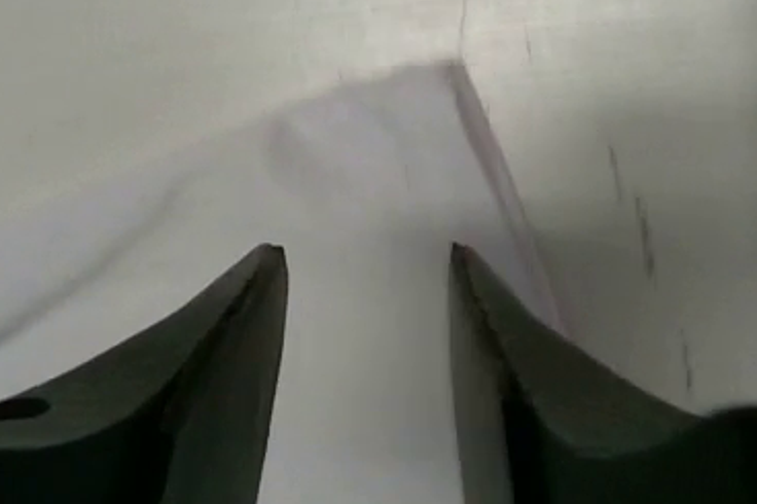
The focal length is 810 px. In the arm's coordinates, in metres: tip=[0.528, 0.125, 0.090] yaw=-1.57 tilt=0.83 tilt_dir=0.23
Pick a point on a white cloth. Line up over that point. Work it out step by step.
White cloth: at (373, 173)
Going straight down, the gripper lands at: (442, 217)
Offset right in the picture ≈ -0.019 m
Offset up in the picture ≈ 0.011 m
Picture right, in the arm's axes = (cos(yaw), sin(yaw)) = (cos(-1.57), sin(-1.57)) = (0.001, -1.000)
Picture up, in the arm's axes = (-sin(yaw), cos(yaw)) = (1.000, 0.001)
Move = offset right × picture right + offset up × picture up = -0.019 × (0.001, -1.000) + 0.011 × (1.000, 0.001) = (0.011, 0.019) m
New position = tip + move = (0.528, 0.125) + (0.011, 0.019) = (0.539, 0.144) m
Length of the move = √(0.011² + 0.019²) = 0.022 m
Lined up to begin with (within 0.02 m)? 0.022 ≥ 0.02, so no
